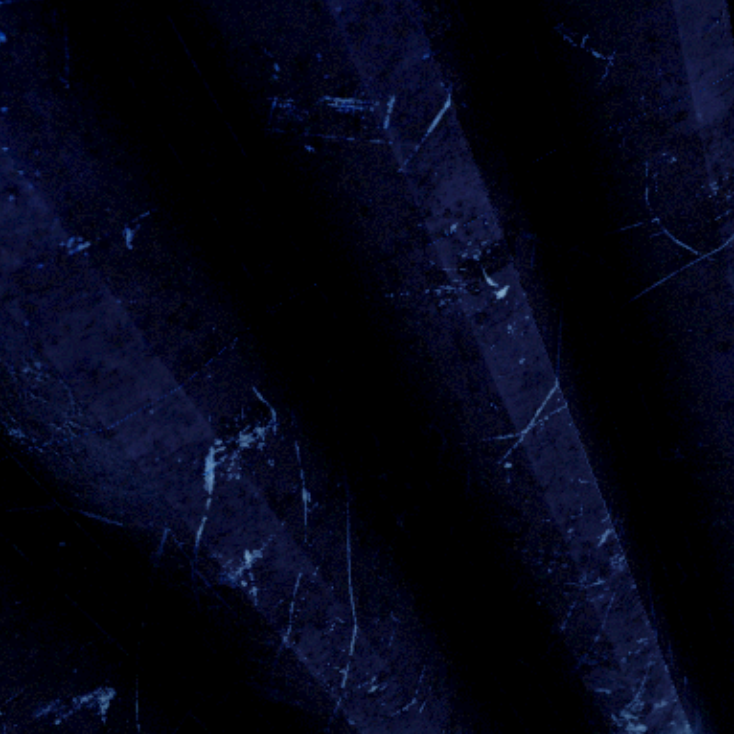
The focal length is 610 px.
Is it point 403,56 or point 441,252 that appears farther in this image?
point 441,252

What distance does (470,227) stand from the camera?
903 mm

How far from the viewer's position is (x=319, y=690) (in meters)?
1.04

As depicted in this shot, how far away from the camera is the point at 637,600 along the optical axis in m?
1.21

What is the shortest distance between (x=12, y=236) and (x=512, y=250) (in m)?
0.65

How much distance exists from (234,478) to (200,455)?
0.19ft

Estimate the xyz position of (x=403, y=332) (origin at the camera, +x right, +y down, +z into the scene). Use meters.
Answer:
(0.06, -0.05, 1.00)

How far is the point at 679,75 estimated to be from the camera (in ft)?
3.11

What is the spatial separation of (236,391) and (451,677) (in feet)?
2.47

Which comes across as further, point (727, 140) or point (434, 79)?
point (727, 140)

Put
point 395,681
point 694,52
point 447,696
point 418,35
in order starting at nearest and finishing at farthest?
point 418,35 → point 694,52 → point 395,681 → point 447,696

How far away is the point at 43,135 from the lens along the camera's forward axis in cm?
77

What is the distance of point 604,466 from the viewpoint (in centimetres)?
116

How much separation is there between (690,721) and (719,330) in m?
1.03

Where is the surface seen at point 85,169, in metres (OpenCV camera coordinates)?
(-0.33, -0.23, 0.80)

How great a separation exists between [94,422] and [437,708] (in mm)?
828

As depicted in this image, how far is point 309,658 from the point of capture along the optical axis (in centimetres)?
100

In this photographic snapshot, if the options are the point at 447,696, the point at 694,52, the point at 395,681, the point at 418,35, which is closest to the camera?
the point at 418,35

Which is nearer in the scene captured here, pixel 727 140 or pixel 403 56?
pixel 403 56

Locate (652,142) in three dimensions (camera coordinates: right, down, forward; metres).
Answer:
(0.49, -0.38, 1.01)

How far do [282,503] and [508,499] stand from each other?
42 centimetres

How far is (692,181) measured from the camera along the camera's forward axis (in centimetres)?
101

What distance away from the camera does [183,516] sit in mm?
887
